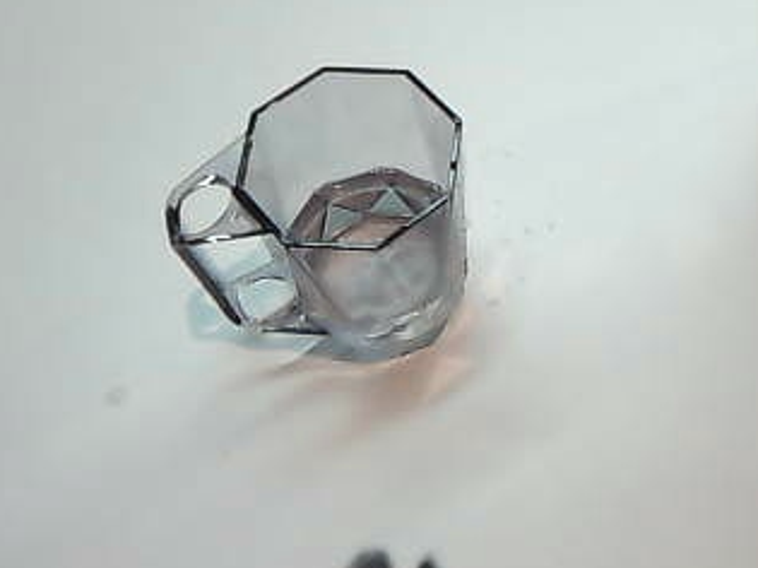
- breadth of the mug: 10.4 centimeters
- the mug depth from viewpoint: 46.3 centimeters
